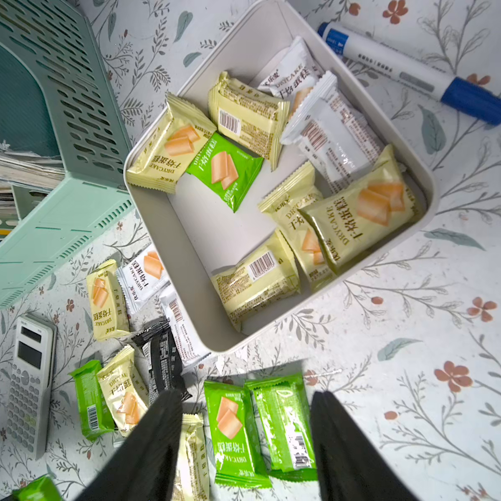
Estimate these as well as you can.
Relative to the gripper, the top yellow packet near x=359, y=214 is on the right.
Straight-line range from the fingertips to the storage box near x=220, y=225: 19 cm.
In the gripper frame, the vertical correction needed to align with the top yellow packet near x=359, y=214 is 2 cm up.
